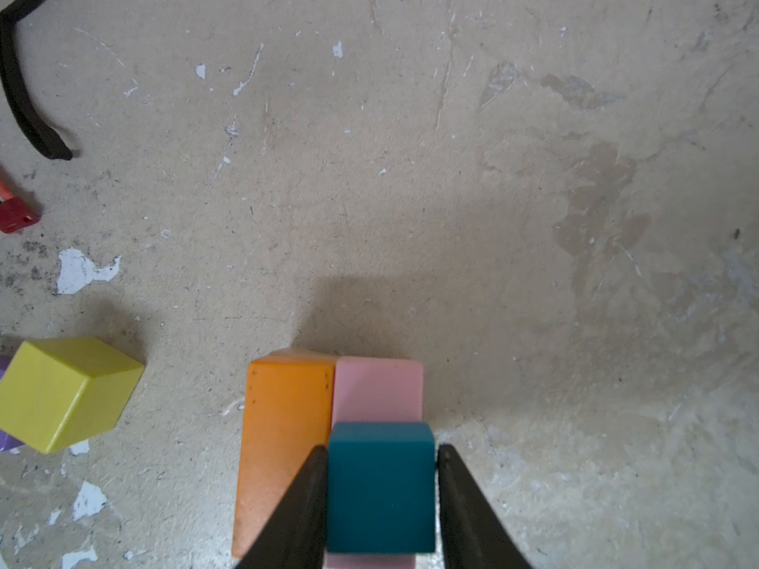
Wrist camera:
[INFO] end effector tip to the pink bar distance: 2.1 cm
[INFO] jaw tip to the teal cube distance: 0.7 cm
